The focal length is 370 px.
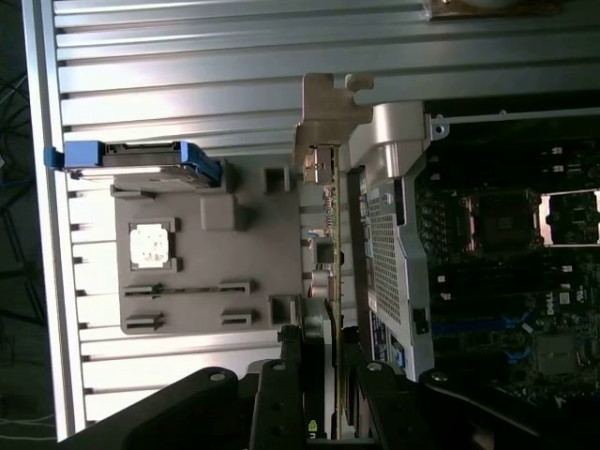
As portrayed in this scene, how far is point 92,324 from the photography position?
0.450 meters

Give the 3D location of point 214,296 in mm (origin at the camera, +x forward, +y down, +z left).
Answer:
(438, 80, 101)

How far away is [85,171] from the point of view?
0.293m

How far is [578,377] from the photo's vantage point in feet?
1.419

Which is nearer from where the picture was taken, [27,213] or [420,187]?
[420,187]

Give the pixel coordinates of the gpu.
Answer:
(329,253)

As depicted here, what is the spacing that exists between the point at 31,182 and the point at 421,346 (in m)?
1.430

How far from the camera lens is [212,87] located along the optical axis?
446 mm

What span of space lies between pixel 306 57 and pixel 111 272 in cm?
35.3

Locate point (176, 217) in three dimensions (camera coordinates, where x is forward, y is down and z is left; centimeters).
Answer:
(43.9, -1.5, 14.6)

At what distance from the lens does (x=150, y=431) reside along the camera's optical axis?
0.261 ft

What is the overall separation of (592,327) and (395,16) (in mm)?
443

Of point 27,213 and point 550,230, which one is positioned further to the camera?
point 27,213

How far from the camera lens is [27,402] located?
129.0 centimetres

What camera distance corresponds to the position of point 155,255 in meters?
0.425

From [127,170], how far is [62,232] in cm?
22.1

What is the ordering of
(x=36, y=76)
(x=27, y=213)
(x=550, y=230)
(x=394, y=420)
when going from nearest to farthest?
1. (x=394, y=420)
2. (x=550, y=230)
3. (x=36, y=76)
4. (x=27, y=213)

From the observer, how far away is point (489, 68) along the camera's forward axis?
17.77 inches
